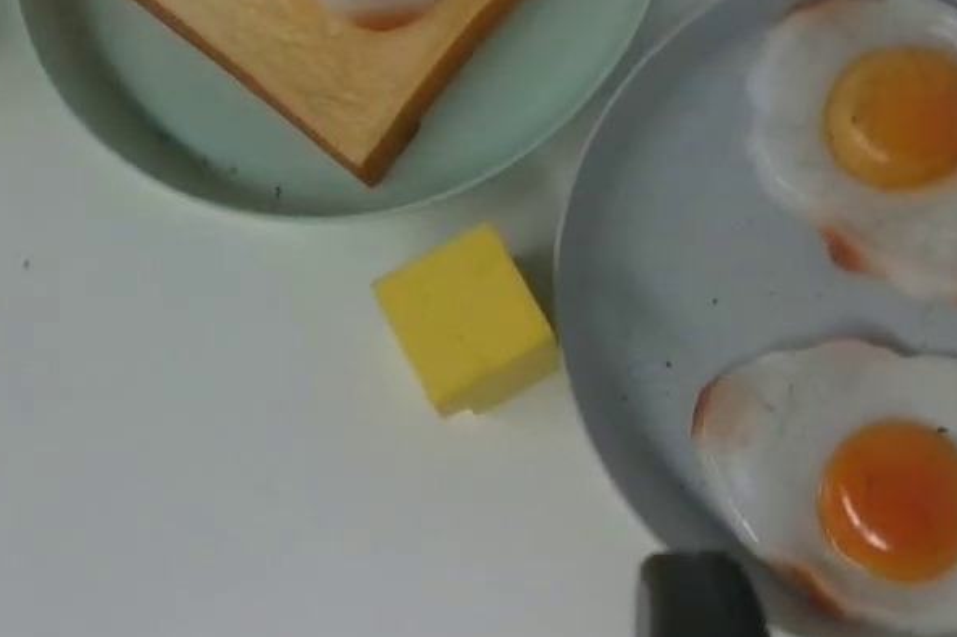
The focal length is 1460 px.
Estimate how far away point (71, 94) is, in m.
0.413
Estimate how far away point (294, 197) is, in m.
0.410
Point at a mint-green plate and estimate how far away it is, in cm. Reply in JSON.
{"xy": [150, 95], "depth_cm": 42.6}
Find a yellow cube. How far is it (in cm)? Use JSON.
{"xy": [459, 305], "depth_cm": 36.4}
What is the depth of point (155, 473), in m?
0.400
